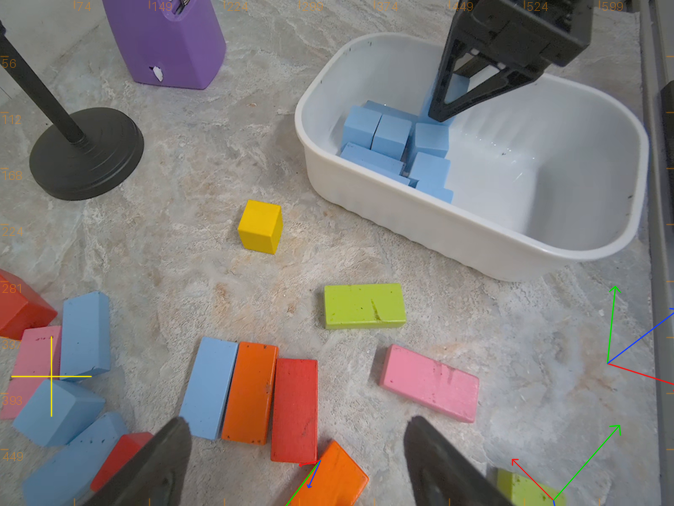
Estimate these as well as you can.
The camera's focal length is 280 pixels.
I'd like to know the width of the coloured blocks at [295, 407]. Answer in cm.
2.9 centimetres
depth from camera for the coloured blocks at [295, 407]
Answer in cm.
18.4 centimetres
